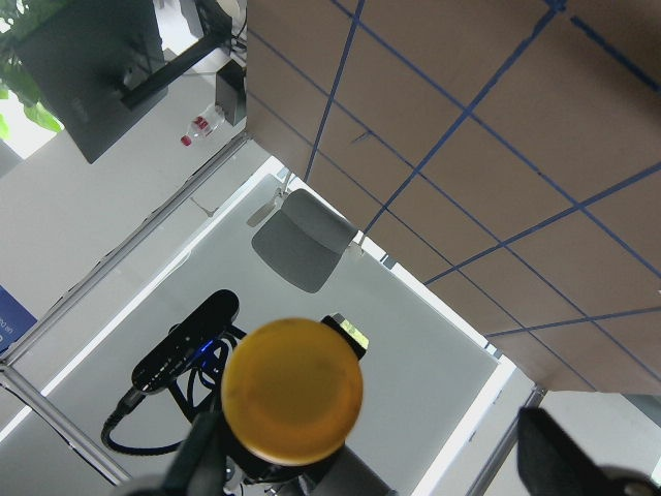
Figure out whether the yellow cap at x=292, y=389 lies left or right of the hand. left
